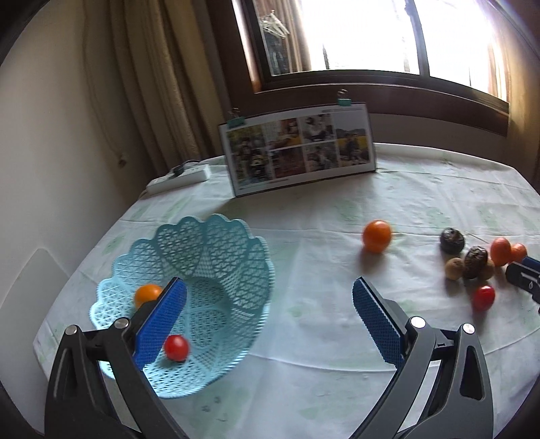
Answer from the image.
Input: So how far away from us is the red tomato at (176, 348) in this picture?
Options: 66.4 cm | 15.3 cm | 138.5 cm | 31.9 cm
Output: 15.3 cm
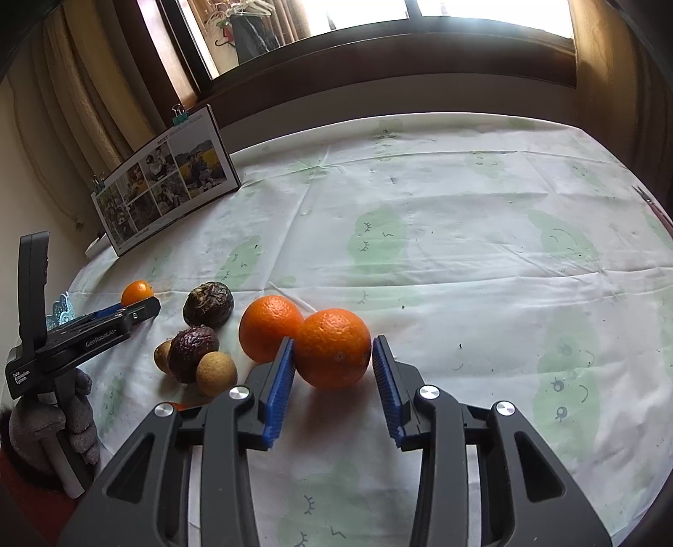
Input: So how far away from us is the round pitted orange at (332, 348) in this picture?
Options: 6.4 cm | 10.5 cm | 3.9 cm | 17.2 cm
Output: 10.5 cm
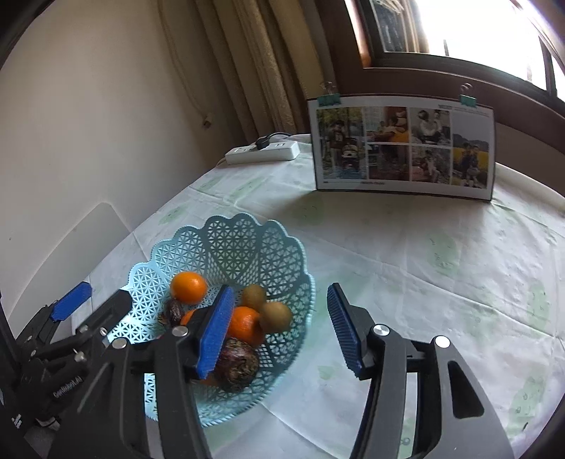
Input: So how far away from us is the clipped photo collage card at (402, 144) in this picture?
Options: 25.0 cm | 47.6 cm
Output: 25.0 cm
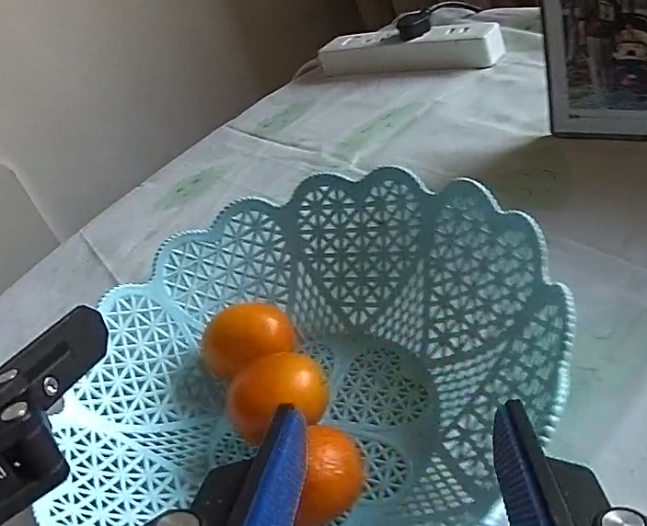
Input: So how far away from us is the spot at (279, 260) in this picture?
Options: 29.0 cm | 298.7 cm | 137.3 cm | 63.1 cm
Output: 29.0 cm
